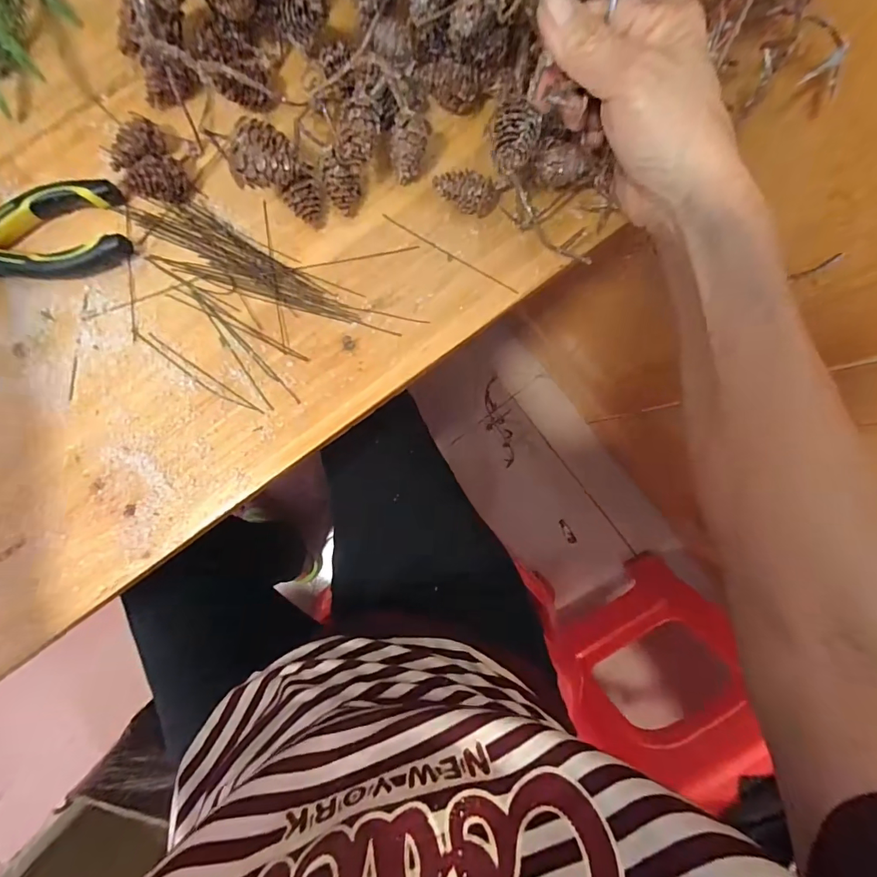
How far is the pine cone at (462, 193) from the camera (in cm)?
28.2
